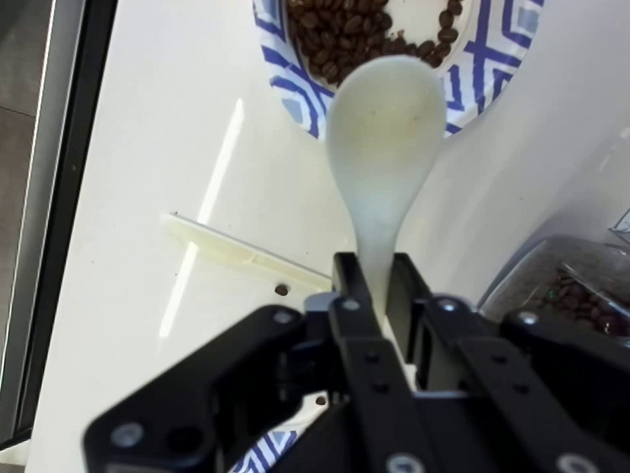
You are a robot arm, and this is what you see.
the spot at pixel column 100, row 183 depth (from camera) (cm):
29.4
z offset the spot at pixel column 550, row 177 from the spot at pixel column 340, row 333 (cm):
23.5
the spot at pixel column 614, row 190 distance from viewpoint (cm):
36.4
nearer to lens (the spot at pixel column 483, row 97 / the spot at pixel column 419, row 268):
spot at pixel column 483, row 97
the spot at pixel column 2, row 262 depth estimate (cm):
122.2
